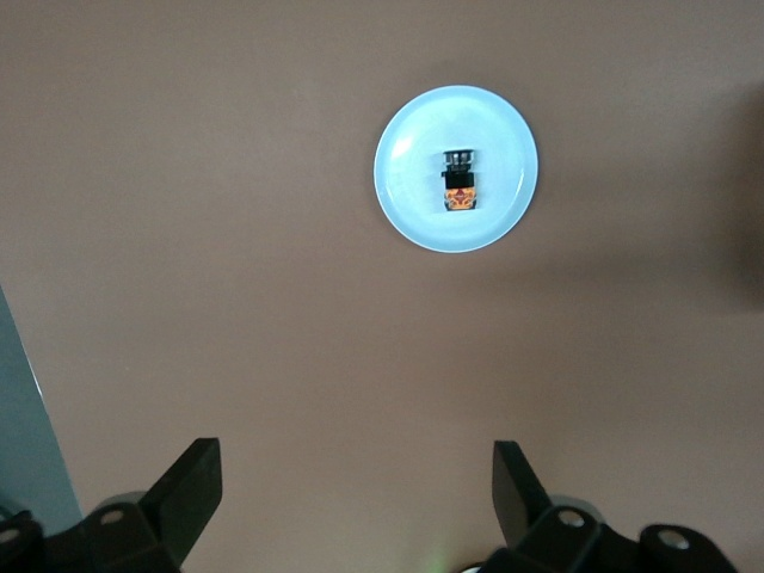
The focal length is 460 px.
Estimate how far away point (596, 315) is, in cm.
56.9
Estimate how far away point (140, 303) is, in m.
0.644
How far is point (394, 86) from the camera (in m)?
0.528
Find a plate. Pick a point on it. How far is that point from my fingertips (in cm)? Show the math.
Where the fingertips would meet: at (356, 466), depth ≈ 16.4 cm
Plate: at (407, 178), depth ≈ 54.7 cm
Ahead = object depth - fingertip depth = 54.7 - 16.4 = 38.3 cm
Right of the fingertips ≈ 3.6 cm
Down from the fingertips ≈ -19.6 cm
Straight-line distance = sqrt(ahead^2 + right^2 + down^2) = sqrt(38.3^2 + 3.6^2 + (-19.6)^2) = 43.2 cm
